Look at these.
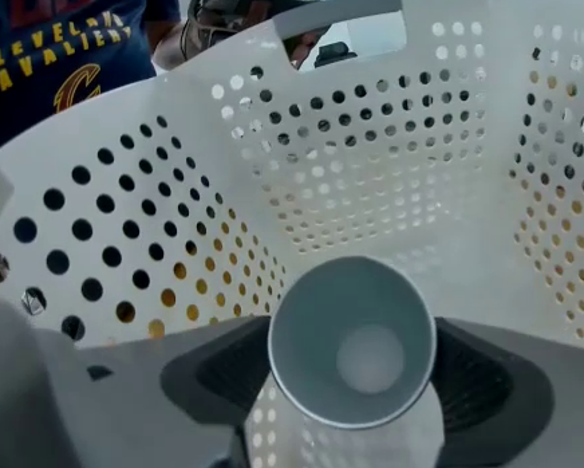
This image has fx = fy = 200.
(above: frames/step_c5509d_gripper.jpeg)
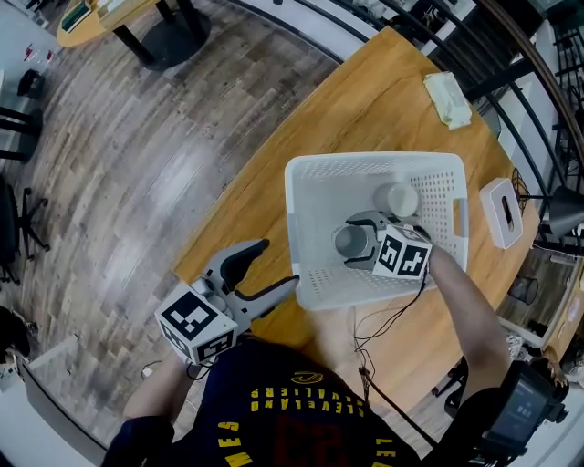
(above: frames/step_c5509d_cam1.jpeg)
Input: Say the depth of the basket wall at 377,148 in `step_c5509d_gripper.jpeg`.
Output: 13.4 cm.
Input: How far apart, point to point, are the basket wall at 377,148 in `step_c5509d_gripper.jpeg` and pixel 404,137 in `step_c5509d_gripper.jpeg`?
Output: 2.3 cm.
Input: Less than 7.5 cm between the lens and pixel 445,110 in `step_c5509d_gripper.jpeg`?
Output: No.
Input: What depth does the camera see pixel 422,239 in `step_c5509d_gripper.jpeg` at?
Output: 19.7 cm.
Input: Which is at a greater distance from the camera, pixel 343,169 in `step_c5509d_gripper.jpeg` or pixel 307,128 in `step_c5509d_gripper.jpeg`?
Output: Pixel 343,169 in `step_c5509d_gripper.jpeg`.
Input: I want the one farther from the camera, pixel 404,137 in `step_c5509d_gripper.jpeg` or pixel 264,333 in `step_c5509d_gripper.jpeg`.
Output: Pixel 404,137 in `step_c5509d_gripper.jpeg`.
